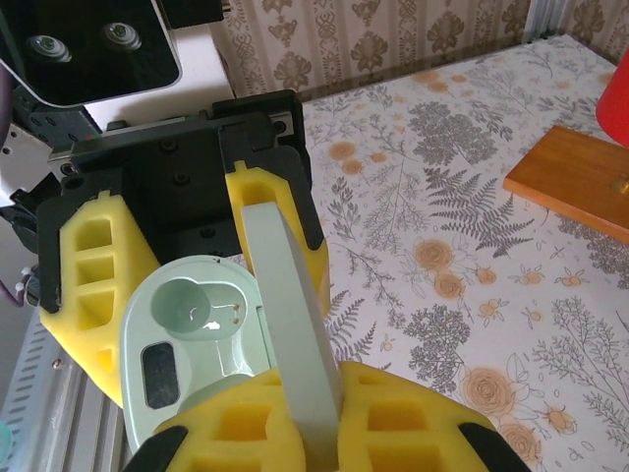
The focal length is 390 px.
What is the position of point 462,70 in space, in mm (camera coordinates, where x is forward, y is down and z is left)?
(633, -274, -241)

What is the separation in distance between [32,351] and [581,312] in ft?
1.88

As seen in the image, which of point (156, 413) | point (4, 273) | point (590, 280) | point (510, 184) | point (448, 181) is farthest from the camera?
point (4, 273)

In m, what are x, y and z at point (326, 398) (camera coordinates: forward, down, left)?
(0.064, 0.027, -0.002)

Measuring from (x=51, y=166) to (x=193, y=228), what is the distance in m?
0.06

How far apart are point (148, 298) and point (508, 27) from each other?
2.707 feet

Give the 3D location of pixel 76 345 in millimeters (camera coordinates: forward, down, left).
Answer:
(103, 30, 65)

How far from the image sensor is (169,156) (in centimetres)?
13.8

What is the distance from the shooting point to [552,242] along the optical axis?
1.320ft

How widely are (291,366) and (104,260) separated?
0.08 m

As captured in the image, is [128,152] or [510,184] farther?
[510,184]

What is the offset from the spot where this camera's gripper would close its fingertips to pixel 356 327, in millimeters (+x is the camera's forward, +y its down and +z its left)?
(287, 56, -37)

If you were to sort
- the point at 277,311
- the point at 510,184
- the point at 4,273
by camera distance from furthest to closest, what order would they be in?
the point at 4,273 > the point at 510,184 > the point at 277,311

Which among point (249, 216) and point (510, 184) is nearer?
point (249, 216)

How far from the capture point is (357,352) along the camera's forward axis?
14.38 inches

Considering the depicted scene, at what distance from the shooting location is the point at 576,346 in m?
0.33

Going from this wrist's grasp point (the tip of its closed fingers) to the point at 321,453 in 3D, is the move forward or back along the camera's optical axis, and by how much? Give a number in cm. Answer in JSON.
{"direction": "back", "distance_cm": 3.1}

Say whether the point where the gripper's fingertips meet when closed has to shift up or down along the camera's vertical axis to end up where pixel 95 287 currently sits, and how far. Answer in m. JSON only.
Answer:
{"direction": "up", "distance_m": 0.021}

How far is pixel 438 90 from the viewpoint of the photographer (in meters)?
0.61

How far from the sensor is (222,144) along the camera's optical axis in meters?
0.13

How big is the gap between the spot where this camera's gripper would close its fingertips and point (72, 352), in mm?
68

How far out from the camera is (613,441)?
0.944 feet

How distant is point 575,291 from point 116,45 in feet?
1.36

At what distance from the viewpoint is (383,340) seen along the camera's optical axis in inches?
14.48

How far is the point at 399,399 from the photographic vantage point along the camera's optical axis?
71 millimetres

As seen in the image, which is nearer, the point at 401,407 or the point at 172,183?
the point at 401,407

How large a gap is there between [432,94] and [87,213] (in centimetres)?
58.8
